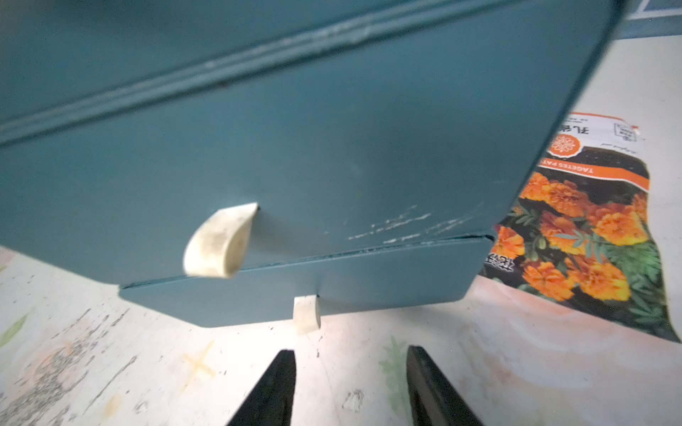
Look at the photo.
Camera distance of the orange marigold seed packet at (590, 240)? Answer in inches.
6.2 in

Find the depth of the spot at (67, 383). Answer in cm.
18.3 cm

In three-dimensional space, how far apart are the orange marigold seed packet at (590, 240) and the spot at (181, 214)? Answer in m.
0.232 m

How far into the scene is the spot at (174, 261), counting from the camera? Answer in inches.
4.1 in

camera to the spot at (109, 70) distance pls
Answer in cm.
4.8 cm

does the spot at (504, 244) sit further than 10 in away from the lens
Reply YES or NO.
NO

